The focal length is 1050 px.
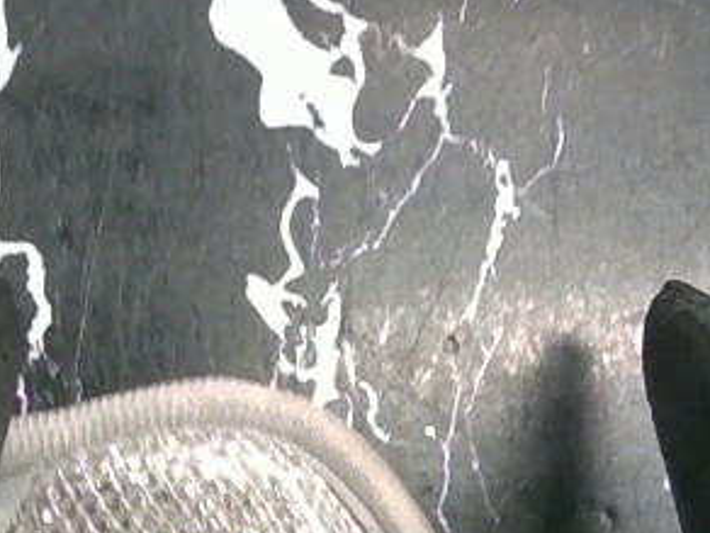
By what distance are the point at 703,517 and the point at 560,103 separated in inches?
2.97

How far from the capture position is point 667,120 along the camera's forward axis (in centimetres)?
17.9

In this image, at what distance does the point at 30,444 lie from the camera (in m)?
0.145

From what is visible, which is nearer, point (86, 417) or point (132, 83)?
point (86, 417)

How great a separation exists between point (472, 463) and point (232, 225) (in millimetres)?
53

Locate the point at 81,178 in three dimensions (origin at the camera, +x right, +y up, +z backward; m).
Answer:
(-0.044, 0.014, -0.169)

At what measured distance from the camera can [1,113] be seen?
0.170 meters

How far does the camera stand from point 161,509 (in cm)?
14.5

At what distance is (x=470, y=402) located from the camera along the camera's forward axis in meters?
0.167

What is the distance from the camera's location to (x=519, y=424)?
16.7 cm

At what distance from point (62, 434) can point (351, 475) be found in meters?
0.041

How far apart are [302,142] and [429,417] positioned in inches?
1.91

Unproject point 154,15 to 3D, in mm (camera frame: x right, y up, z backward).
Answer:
(-34, 42, -175)

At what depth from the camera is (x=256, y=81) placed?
0.572ft

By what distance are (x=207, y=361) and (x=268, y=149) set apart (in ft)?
0.117

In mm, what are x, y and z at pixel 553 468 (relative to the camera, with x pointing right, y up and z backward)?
(31, -31, -166)

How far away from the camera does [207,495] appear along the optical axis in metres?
0.146

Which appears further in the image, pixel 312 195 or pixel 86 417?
pixel 312 195

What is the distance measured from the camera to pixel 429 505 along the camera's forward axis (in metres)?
0.163

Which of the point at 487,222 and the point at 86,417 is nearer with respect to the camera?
the point at 86,417
